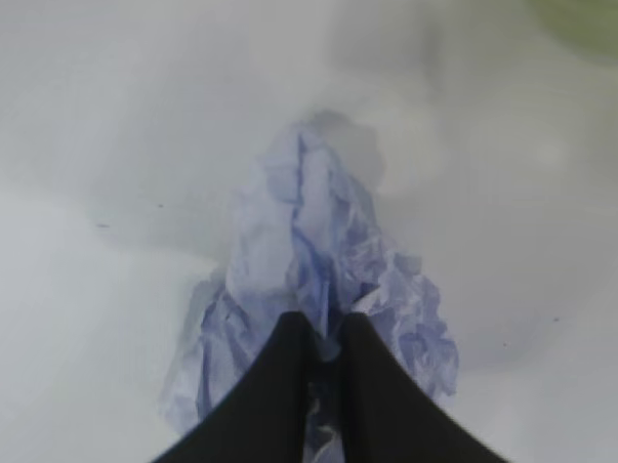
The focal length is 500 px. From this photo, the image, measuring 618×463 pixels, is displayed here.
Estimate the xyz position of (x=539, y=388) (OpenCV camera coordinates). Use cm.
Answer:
(8.0, 5.4, 17.6)

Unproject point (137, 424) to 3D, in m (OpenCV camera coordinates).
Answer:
(-0.049, 0.055, 0.148)

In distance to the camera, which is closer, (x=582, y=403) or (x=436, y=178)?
(x=436, y=178)

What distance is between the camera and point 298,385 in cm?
9.6

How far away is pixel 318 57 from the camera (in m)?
0.135

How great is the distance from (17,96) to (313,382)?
0.097 meters

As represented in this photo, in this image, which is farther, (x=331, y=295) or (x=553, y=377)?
(x=553, y=377)

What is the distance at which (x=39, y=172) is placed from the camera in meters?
0.127

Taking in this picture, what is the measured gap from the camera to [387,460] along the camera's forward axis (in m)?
0.066

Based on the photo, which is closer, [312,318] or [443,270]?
[312,318]

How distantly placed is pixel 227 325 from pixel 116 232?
38mm

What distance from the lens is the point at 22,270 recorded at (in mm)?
132

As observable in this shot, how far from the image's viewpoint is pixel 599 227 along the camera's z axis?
16.6 cm

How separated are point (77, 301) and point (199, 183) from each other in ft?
0.147

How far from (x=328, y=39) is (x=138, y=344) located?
99 millimetres

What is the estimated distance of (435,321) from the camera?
152 millimetres

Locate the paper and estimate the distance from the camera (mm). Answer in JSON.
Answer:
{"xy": [305, 224], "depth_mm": 125}

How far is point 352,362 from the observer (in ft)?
0.316
